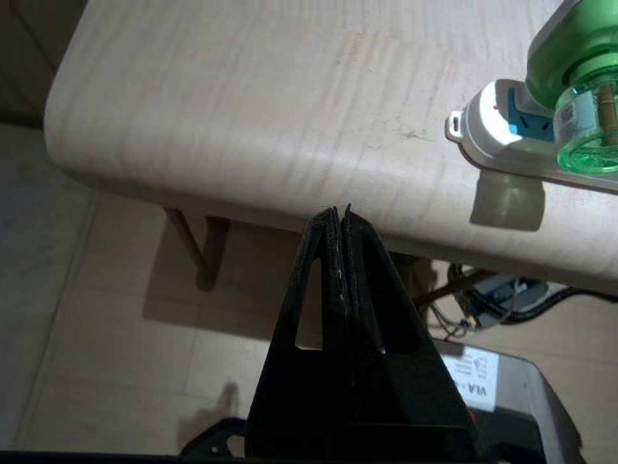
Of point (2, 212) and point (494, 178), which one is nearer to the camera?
point (494, 178)

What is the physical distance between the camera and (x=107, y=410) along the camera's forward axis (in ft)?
3.062

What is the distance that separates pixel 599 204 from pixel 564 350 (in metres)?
1.017

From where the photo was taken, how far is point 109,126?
0.879 feet

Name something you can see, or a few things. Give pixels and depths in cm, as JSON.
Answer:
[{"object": "strip", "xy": [494, 132], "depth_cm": 25.9}]

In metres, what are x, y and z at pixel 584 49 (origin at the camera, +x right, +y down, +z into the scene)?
(0.133, -0.088, 0.204)

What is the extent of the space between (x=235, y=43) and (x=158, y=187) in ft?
0.375

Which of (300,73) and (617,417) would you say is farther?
(617,417)

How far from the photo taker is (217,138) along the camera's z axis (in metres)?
0.269

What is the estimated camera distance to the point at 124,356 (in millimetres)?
962

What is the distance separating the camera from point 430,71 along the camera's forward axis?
302mm

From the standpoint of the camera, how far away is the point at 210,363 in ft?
3.185

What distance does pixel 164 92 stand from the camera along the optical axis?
10.90 inches

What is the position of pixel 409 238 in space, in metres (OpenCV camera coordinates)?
(0.070, 0.004, 0.294)

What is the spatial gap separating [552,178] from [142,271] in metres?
0.927

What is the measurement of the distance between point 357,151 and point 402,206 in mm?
47

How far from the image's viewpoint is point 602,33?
0.648 ft

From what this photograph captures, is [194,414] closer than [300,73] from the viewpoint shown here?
No
